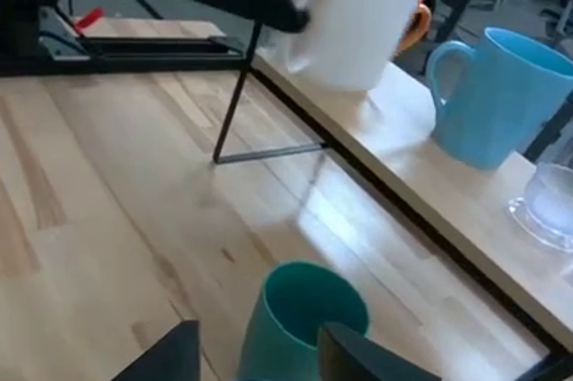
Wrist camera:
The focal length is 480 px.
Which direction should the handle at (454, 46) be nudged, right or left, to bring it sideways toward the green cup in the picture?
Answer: left
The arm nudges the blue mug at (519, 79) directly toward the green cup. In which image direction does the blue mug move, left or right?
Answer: left
